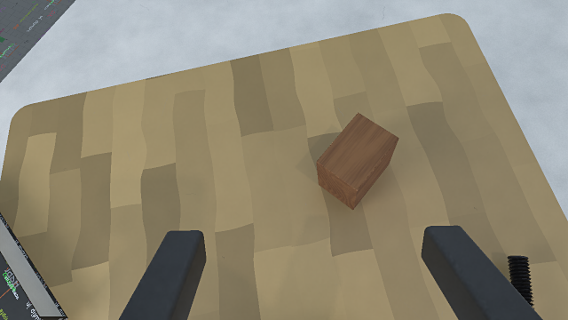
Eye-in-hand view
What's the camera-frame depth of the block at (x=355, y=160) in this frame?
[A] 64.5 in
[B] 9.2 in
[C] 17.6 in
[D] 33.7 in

[B]

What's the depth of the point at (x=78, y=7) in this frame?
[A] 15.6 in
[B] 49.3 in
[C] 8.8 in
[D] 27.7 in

[A]

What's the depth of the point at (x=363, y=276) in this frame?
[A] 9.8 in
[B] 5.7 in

[A]

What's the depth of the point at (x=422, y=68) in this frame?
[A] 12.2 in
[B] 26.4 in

[A]

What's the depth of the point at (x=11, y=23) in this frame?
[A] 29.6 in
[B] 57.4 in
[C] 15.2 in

[B]

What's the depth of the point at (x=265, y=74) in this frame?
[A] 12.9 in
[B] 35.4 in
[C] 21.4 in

[A]

